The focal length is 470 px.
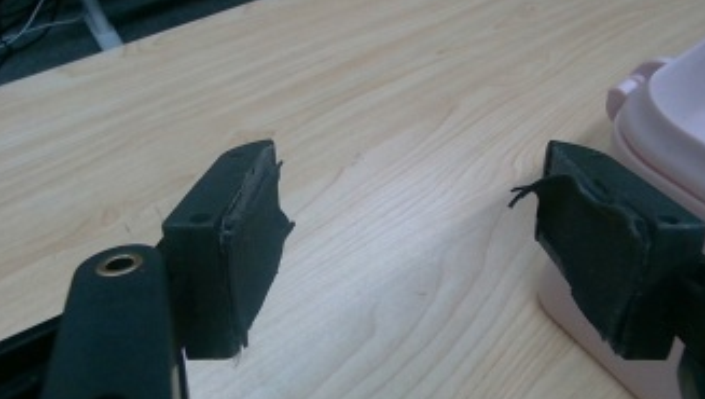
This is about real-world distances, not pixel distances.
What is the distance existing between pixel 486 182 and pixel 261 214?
10.16 inches

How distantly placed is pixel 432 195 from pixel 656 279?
0.806 feet

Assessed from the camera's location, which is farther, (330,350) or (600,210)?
(330,350)

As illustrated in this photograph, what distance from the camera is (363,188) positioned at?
322 mm

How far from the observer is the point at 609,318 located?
0.080 metres

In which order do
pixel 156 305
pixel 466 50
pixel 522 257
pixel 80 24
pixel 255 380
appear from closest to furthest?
pixel 156 305
pixel 255 380
pixel 522 257
pixel 466 50
pixel 80 24

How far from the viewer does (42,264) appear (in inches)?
11.32

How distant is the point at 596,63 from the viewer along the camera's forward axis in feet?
1.350

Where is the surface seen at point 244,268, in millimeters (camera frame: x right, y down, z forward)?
(-19, 12, 84)

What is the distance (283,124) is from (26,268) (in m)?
0.187

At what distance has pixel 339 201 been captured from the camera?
0.315 m

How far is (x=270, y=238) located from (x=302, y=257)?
193 millimetres

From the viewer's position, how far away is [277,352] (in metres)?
0.251

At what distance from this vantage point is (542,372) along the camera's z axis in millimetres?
242

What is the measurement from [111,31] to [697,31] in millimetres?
1611

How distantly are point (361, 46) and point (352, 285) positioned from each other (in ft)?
0.806

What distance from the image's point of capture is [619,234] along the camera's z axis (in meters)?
0.076

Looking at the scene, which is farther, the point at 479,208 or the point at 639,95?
the point at 479,208

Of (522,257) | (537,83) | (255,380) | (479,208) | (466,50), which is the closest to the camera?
(255,380)

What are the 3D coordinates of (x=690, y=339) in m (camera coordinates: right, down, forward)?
(0.053, 0.022, 0.070)

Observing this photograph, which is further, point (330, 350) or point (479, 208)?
point (479, 208)

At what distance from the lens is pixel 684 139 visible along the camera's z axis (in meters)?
0.149

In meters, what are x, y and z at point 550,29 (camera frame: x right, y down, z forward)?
(0.197, -0.169, 0.448)
